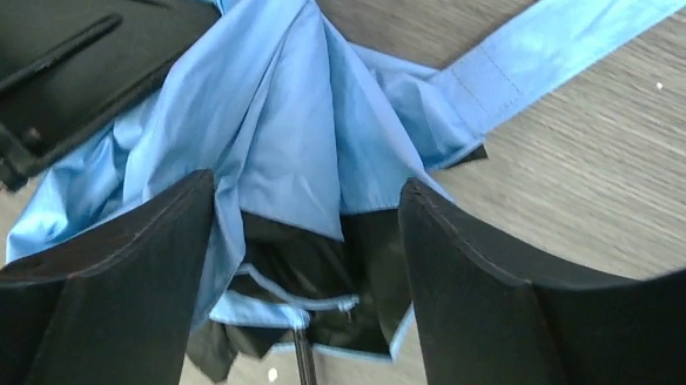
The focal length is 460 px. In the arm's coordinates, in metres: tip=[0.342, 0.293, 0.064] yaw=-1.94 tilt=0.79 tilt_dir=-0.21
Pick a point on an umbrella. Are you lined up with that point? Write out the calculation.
Umbrella: pixel (311, 125)
Spot straight below the gripper: (305, 182)
Error right in the picture: about 0.001 m
Error up in the picture: about 0.019 m
Picture right, in the arm's axes = (cos(yaw), sin(yaw)) = (cos(-1.94), sin(-1.94)) = (-0.361, -0.933)
Picture up, in the arm's axes = (-sin(yaw), cos(yaw)) = (0.933, -0.361)
Move = error right * picture right + error up * picture up = 0.001 * (-0.361, -0.933) + 0.019 * (0.933, -0.361) = (0.017, -0.008) m
Target = tip + move = (0.342, 0.293) + (0.017, -0.008) = (0.359, 0.285) m
Length of the move = sqrt(0.017^2 + (-0.008)^2) = 0.019 m
Lined up (within 0.02 m)? 0.019 < 0.02, so yes
